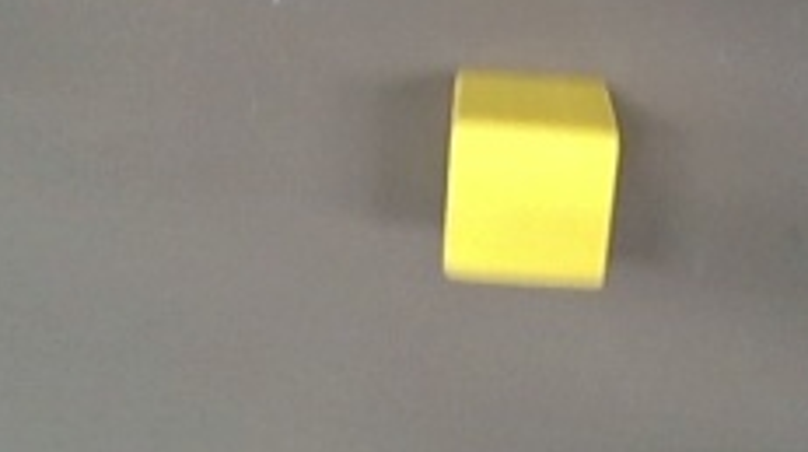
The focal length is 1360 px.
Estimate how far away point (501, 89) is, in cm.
42.8
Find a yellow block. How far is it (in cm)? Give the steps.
Location: (536, 134)
Endpoints: (525, 285), (539, 75)
Size in pixels = sqrt((539 - 525)^2 + (285 - 75)^2) = 210 px
Physical size: about 6.6 cm
Depth = focal length * physical size / size in pixels = 1360 * 6.6 / 210 = 42.7 cm
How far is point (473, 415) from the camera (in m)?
0.488
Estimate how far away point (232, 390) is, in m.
0.487
